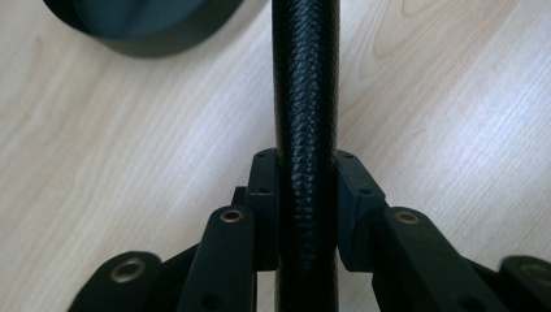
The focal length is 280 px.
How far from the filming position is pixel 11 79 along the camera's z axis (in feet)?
0.727

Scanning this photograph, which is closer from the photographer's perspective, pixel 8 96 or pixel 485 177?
pixel 485 177

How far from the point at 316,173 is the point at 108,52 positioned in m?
0.198

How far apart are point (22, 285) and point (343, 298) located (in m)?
0.233

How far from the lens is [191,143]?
19.0cm

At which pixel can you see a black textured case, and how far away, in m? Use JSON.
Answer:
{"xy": [306, 98], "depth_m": 0.086}

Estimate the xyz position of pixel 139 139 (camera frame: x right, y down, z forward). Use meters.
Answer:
(-0.096, -0.012, 0.197)

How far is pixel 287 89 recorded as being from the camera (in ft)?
0.288

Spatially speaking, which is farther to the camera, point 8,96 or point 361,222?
point 8,96

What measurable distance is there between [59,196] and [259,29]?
189mm

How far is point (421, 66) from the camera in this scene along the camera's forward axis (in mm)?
165

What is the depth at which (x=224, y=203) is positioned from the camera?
0.601 feet

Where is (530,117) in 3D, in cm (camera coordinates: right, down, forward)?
(13.9, -2.1, 15.3)

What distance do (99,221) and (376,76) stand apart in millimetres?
211

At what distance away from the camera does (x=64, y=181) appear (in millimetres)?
207

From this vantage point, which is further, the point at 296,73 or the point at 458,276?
the point at 296,73

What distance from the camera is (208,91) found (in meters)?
0.190

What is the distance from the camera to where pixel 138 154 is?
19.7 centimetres
